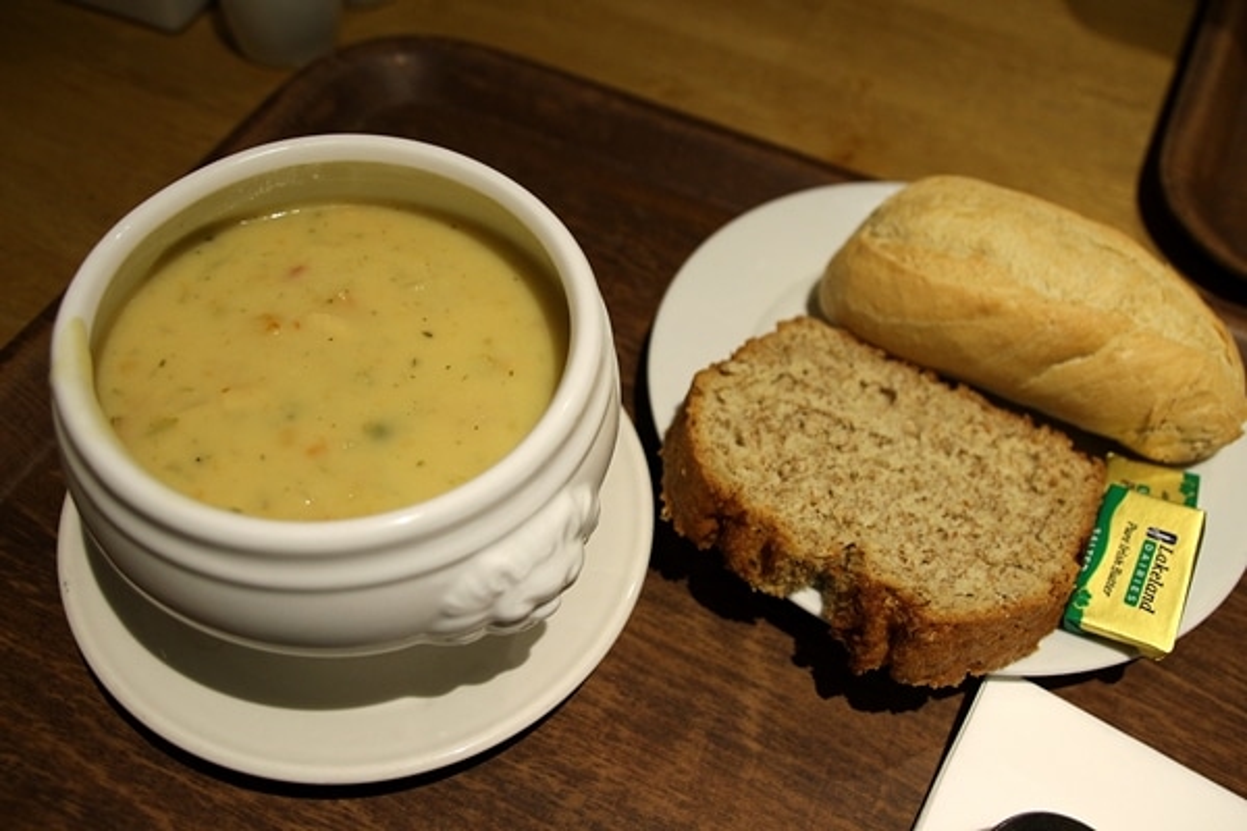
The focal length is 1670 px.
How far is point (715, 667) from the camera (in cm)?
44.4
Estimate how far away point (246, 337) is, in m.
0.383
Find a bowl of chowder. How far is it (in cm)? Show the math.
Position in the image: (337, 397)
Edge pixels: (50, 372), (616, 422)
Apparent size = sqrt((616 - 50)^2 + (422 - 372)^2) = 568 px
Physical size ≈ 12.6 cm
Distance = focal length * physical size / apparent size = 1670 * 12.6 / 568 = 37.0 cm
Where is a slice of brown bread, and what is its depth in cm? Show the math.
Position in the image: (882, 501)
Edge pixels: (682, 406), (1069, 593)
Apparent size = sqrt((1069 - 682)^2 + (593 - 406)^2) = 430 px
Physical size ≈ 12.0 cm
Distance = focal length * physical size / apparent size = 1670 * 12.0 / 430 = 46.6 cm
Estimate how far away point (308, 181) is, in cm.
40.7
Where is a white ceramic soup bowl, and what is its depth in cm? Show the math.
Position in the image: (366, 555)
Edge pixels: (59, 314), (587, 539)
Apparent size = sqrt((587 - 59)^2 + (539 - 314)^2) = 574 px
Physical size ≈ 12.1 cm
Distance = focal length * physical size / apparent size = 1670 * 12.1 / 574 = 35.2 cm
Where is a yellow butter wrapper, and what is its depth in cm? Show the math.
Position in the image: (1137, 572)
Edge pixels: (1119, 640), (1156, 497)
Apparent size = sqrt((1156 - 1119)^2 + (640 - 497)^2) = 148 px
Physical size ≈ 4.0 cm
Distance = focal length * physical size / apparent size = 1670 * 4.0 / 148 = 45.1 cm
